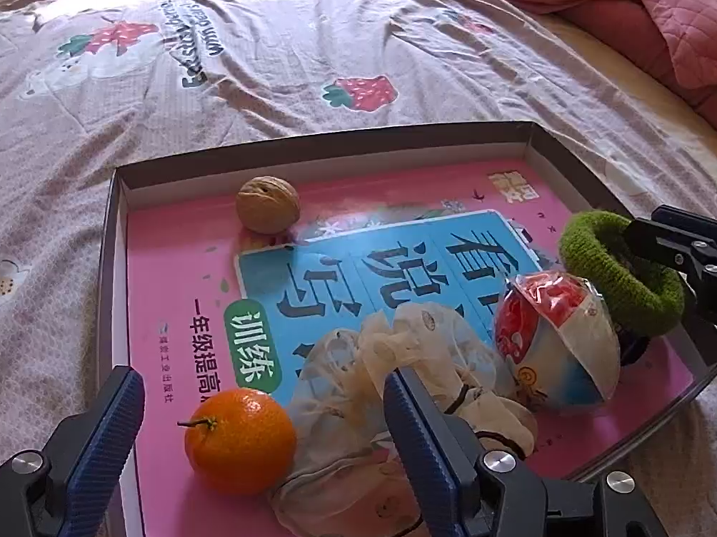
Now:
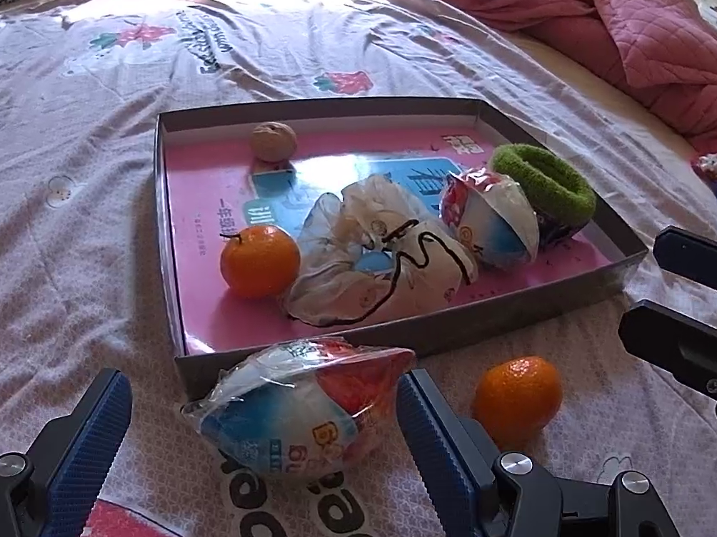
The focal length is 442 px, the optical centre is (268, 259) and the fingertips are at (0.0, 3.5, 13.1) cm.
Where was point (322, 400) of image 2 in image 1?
out of view
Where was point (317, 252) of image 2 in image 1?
[320, 431]
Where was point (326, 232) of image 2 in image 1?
[334, 398]
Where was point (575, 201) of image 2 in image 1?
[666, 309]
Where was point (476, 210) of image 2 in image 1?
[546, 347]
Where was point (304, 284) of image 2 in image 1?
[299, 489]
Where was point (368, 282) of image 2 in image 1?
[388, 487]
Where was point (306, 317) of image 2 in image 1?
[303, 532]
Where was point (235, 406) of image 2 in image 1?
out of view
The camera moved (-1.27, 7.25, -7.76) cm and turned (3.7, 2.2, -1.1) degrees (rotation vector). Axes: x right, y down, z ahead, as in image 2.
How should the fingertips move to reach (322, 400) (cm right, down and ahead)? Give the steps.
Same point in image 1: out of view, so can't triangulate
Estimated depth ≈ 13.5 cm
Right of the camera ≈ 1.7 cm
Down from the camera ≈ 4.5 cm
Offset = (right, down, depth) − fingertips = (1.7, 4.5, 13.5) − (0.0, 3.5, 13.1) = (1.7, 1.0, 0.4) cm
Is that point where the fingertips would close? maybe
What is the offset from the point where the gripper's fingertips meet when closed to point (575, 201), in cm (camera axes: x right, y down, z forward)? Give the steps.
Same point in image 1: (666, 309)
Lens distortion: too large to triangulate
Estimated depth ≈ 22.2 cm
Right of the camera ≈ 18.9 cm
Down from the camera ≈ -3.6 cm
Offset = (right, down, depth) − fingertips = (18.9, -3.6, 22.2) − (0.0, 3.5, 13.1) = (18.9, -7.1, 9.1) cm
Is that point where the fingertips would close? no
